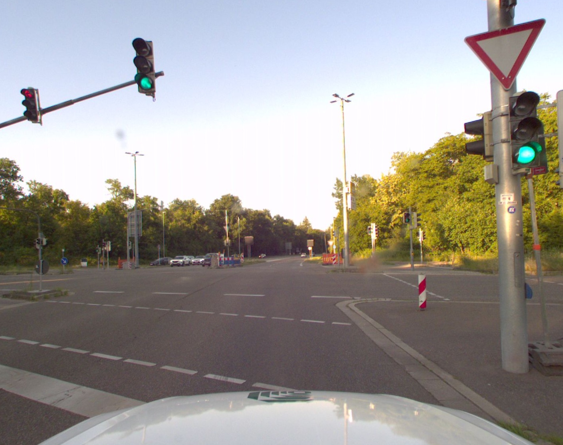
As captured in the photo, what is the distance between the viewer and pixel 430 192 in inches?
1956

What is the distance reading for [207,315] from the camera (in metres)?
8.80

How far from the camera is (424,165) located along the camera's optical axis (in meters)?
53.1

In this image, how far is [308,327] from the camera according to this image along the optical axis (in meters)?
7.22

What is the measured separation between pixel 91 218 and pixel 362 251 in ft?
167

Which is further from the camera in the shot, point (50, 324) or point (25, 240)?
point (25, 240)

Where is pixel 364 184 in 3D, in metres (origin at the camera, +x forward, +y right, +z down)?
(75.71, 15.91, -7.03)

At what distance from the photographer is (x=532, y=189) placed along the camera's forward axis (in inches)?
188

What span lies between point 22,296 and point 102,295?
2.57m

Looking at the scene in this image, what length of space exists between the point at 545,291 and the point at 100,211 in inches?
2985

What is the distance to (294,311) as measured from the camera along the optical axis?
29.7ft

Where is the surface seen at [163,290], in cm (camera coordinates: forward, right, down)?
(1493, -464, 264)

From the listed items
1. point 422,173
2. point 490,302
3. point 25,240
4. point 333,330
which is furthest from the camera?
point 25,240

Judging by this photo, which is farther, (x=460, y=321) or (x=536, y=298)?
(x=536, y=298)

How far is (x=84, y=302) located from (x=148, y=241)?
2700 inches

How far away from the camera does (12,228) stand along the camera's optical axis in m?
64.3

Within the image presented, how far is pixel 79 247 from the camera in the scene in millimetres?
63932

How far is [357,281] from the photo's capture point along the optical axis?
16.1m

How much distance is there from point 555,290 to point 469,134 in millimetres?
8743

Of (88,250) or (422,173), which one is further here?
(88,250)

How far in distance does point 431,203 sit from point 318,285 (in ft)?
127

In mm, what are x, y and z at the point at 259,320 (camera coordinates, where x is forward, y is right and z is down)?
(7992, -475, 2040)

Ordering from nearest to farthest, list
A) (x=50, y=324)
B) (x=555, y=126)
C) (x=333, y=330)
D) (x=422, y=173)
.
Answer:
1. (x=555, y=126)
2. (x=333, y=330)
3. (x=50, y=324)
4. (x=422, y=173)
